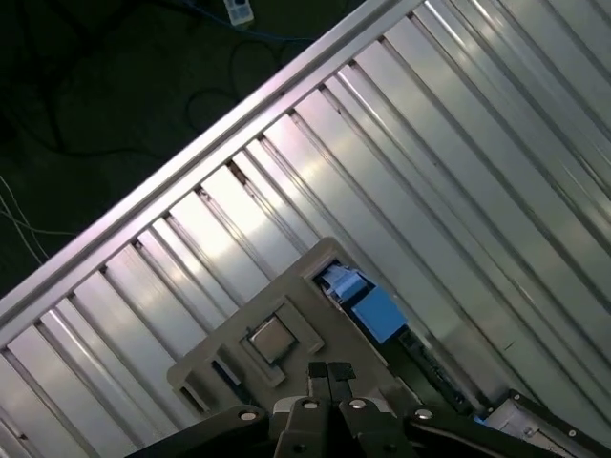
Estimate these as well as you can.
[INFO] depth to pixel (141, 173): 120 centimeters.
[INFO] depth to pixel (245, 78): 122 centimeters.
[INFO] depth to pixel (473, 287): 38 centimeters.
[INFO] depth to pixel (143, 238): 37 centimeters.
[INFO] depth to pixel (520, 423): 35 centimeters.
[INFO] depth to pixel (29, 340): 36 centimeters.
